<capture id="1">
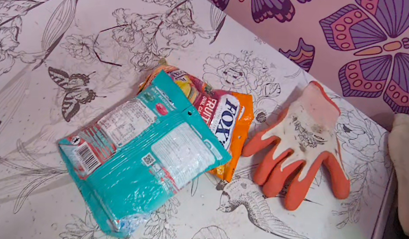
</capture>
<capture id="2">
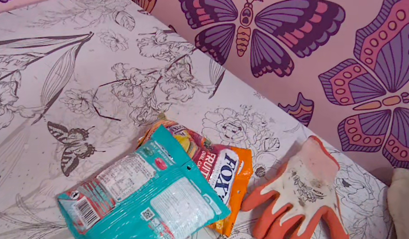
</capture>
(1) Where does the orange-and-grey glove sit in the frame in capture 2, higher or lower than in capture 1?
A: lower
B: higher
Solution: A
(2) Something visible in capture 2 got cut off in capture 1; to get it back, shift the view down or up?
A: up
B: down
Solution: A
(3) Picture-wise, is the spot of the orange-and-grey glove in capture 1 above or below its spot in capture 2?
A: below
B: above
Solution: B
